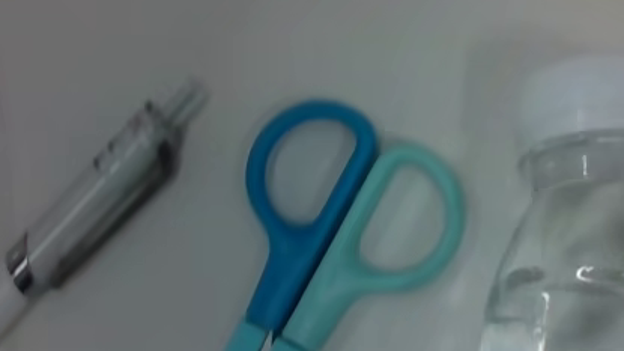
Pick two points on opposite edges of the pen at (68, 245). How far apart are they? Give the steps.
True size: about 1.5 cm
Endpoints: (40, 217), (85, 261)
Apparent size = sqrt((85 - 40)^2 + (261 - 217)^2) = 63 px
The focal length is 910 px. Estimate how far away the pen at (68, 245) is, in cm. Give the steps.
Depth = focal length * true size / apparent size = 910 * 1.5 / 63 = 21.7 cm
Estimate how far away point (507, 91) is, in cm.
21.5
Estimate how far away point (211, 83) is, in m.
0.22
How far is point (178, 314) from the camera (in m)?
0.22
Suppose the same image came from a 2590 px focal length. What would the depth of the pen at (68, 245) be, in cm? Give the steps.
Depth = focal length * true size / apparent size = 2590 * 1.5 / 63 = 61.7 cm
